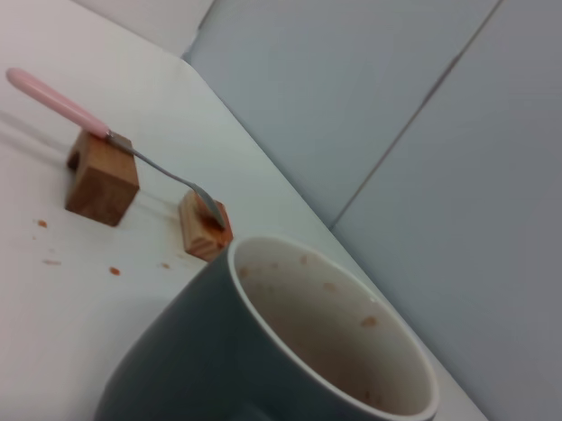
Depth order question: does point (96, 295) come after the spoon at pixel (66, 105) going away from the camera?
No
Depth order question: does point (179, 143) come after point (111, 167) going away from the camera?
Yes
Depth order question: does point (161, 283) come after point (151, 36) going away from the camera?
No
